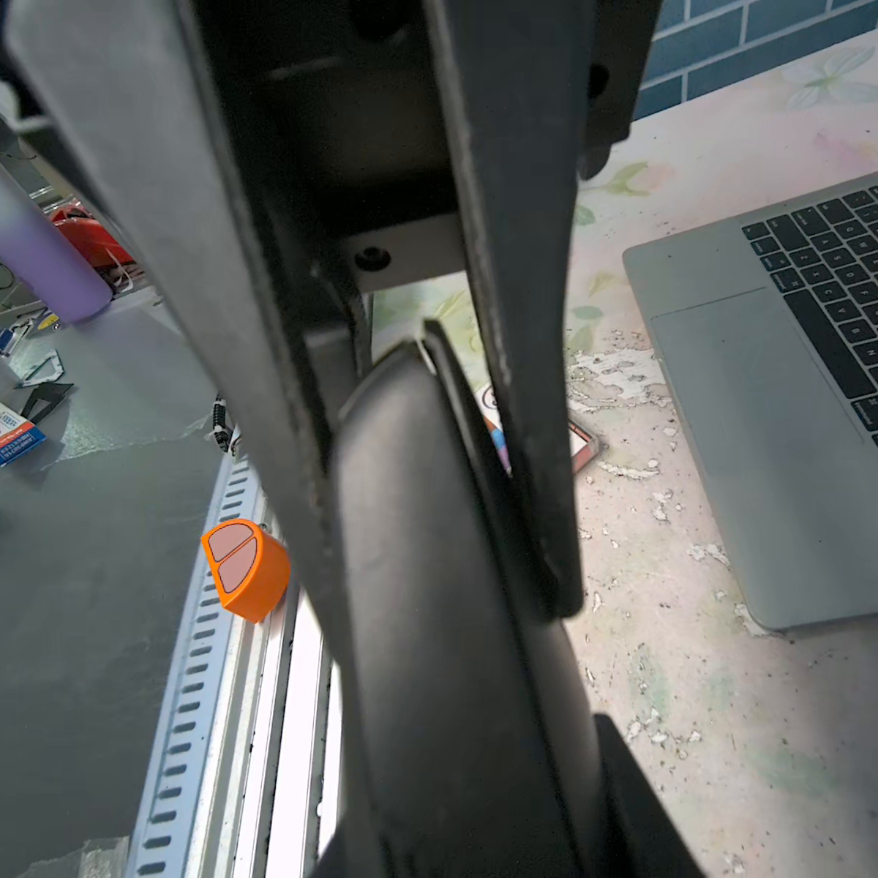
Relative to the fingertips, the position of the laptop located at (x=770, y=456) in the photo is higher.
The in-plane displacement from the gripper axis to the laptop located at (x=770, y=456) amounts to 16.2 cm to the right and 4.3 cm down.
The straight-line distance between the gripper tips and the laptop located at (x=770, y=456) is 26.0 cm.
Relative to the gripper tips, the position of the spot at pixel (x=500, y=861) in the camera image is lower.
